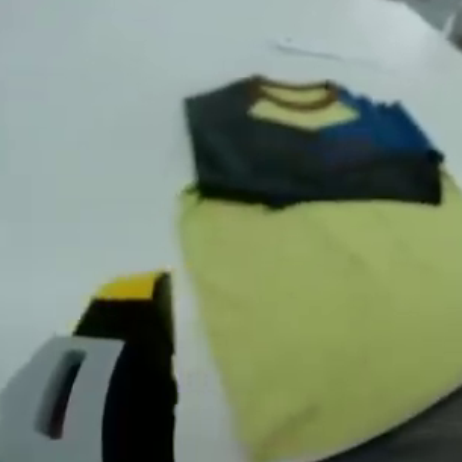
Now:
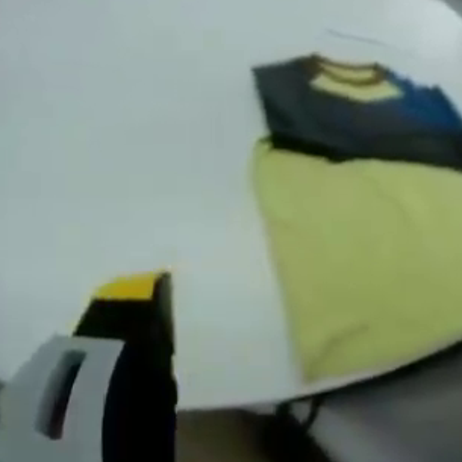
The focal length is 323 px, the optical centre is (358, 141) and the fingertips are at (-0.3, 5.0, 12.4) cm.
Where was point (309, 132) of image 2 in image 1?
[245, 175]
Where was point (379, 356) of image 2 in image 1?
[339, 432]
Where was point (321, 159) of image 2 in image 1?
[259, 208]
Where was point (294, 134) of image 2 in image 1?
[226, 179]
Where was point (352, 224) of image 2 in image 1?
[297, 285]
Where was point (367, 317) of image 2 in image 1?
[321, 388]
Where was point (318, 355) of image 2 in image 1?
[267, 435]
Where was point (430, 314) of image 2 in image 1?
[397, 379]
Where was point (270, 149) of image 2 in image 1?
[198, 200]
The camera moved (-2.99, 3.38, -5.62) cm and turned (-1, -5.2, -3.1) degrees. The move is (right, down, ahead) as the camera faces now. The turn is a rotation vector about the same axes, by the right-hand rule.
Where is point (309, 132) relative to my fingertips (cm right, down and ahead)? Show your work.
Match in image 1: (245, 175)
Lens distortion: too large to triangulate
Depth by eye ≈ 37.5 cm
Right of the camera = (x − centre x) × depth / focal length = (309 − 358) × 37.5 / 323 = -5.7 cm
Down from the camera = (y − centre y) × depth / focal length = (132 − 141) × 37.5 / 323 = -1.0 cm
Offset = (right, down, depth) − fingertips = (-5.7, -1.0, 37.5) − (-0.3, 5.0, 12.4) = (-5.4, -6.0, 25.1) cm
Would the fingertips close on that exact spot? no
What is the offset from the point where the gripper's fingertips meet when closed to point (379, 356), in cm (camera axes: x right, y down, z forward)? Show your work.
Match in image 1: (339, 432)
Lens distortion: too large to triangulate
Depth by eye ≈ 22.5 cm
Right of the camera ≈ 1.7 cm
Down from the camera ≈ 17.9 cm
Offset = (right, down, depth) − fingertips = (1.7, 17.9, 22.5) − (-0.3, 5.0, 12.4) = (2.0, 12.9, 10.1) cm
Would the fingertips close on that exact spot? no
